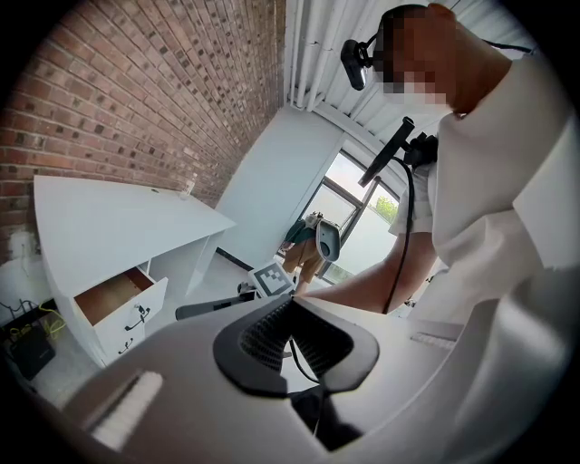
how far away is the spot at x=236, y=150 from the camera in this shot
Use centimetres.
About 156.1 cm from the camera.

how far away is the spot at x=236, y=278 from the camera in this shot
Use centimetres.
About 176.7 cm from the camera.

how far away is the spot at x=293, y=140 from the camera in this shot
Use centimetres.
About 193.1 cm from the camera.

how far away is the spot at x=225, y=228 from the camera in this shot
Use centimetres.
About 96.0 cm from the camera.

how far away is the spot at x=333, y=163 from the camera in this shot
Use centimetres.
About 234.8 cm from the camera.

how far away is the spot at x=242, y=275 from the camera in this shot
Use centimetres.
About 193.4 cm from the camera.

